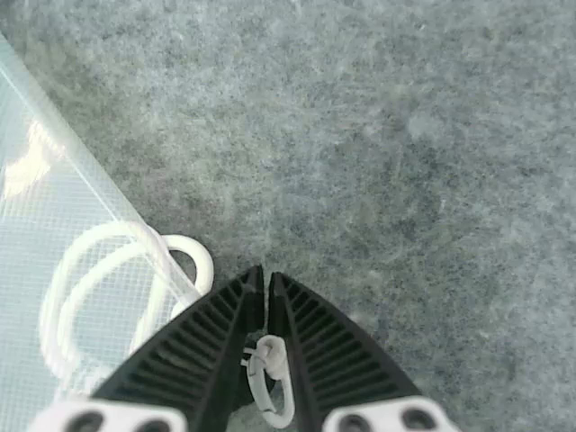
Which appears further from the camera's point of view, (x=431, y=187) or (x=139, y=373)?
(x=431, y=187)

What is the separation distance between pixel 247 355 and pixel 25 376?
7.4 centimetres

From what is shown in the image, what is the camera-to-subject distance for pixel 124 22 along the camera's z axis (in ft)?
0.517

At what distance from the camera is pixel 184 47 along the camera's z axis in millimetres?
155

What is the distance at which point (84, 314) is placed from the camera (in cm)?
13.3

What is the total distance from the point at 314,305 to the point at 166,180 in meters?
0.074

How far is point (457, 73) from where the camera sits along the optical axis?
146 mm

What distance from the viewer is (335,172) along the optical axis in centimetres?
14.4

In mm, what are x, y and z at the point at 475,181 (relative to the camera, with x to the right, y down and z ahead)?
(62, -12, 141)

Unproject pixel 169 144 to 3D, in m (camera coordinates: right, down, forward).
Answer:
(-0.047, -0.027, 0.150)

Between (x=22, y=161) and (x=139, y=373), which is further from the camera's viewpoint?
(x=22, y=161)

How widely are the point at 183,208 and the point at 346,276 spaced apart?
0.207 ft

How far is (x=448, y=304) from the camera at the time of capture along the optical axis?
5.32 inches

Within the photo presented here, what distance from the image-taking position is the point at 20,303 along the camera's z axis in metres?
0.134

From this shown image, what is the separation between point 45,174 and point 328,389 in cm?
11.9

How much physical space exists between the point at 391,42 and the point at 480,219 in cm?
7.1

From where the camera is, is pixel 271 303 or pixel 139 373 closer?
pixel 139 373

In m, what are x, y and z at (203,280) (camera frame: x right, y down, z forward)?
(-0.031, 0.021, 0.135)

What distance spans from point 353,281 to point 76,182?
3.93 inches

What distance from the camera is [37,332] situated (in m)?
0.133

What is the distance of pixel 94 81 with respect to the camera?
0.507ft
